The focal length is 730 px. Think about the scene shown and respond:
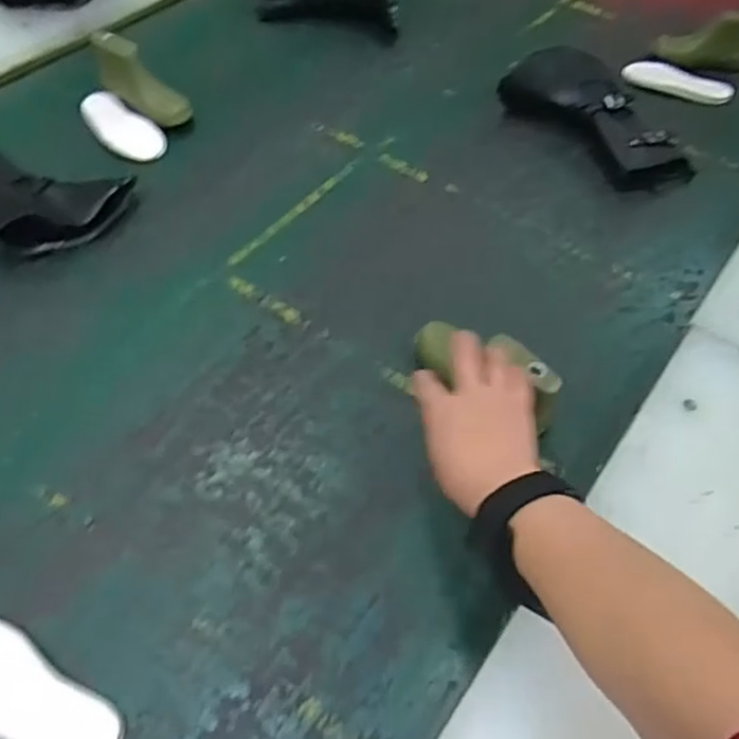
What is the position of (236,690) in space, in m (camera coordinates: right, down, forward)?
(-0.092, 0.223, 0.506)

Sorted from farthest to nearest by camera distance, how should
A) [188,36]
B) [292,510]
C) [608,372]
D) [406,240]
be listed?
[188,36] → [406,240] → [608,372] → [292,510]

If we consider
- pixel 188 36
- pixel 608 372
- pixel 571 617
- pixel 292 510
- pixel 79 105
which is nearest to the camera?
pixel 571 617

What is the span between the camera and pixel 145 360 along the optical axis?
2.219 feet

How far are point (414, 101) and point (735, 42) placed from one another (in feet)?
1.544

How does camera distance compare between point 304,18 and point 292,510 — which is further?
point 304,18

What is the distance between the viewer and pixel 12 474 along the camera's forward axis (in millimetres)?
598

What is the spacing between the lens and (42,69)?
0.937 meters

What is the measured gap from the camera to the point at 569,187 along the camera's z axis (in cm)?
89.2

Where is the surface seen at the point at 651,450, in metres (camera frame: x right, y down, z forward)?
(0.230, 0.066, 0.593)

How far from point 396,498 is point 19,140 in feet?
2.012

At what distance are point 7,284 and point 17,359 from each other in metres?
0.097

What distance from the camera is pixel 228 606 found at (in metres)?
0.543

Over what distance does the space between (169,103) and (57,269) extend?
0.274 metres

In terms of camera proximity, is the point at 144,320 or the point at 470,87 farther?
the point at 470,87

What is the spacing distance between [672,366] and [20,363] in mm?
590

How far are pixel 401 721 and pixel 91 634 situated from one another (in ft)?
0.753

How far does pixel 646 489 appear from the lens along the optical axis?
1.873ft

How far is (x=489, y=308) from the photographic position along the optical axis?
2.479 ft

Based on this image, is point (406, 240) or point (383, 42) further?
point (383, 42)

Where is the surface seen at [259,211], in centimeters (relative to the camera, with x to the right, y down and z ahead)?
(-12.4, -17.9, 82.2)

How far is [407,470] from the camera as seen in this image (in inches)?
24.44

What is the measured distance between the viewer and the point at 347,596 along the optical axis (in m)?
0.553
